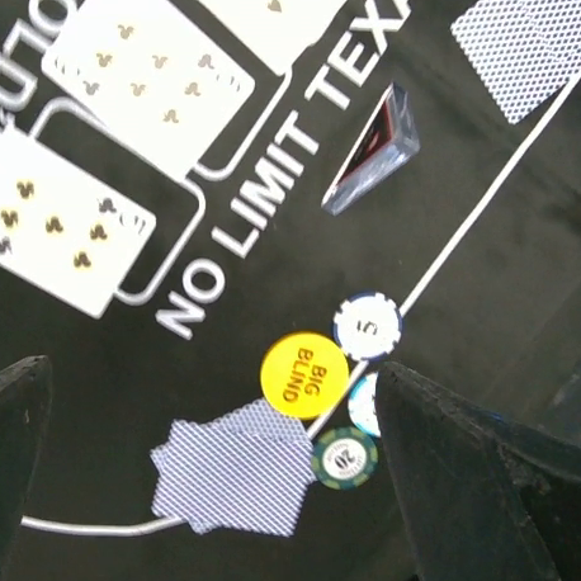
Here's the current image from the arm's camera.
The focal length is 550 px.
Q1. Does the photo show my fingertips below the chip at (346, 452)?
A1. No.

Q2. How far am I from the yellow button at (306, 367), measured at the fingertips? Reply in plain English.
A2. The yellow button at (306, 367) sits 6.7 in from the gripper's fingertips.

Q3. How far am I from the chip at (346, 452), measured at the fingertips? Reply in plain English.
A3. The chip at (346, 452) sits 8.2 in from the gripper's fingertips.

